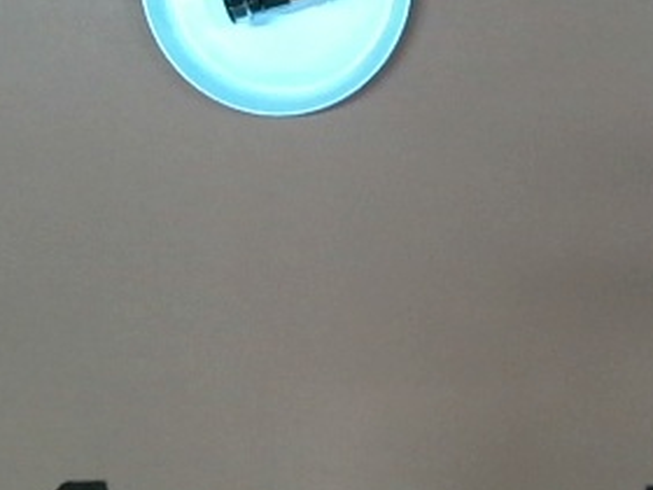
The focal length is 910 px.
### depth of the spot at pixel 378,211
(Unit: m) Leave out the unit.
0.652

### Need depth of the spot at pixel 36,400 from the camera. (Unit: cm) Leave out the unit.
72.7

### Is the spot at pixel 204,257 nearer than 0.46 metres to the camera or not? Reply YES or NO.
NO

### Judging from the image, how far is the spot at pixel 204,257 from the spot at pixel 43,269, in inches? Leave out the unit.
4.8

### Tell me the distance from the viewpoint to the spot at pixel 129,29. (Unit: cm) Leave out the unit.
65.0

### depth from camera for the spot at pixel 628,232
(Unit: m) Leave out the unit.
0.628

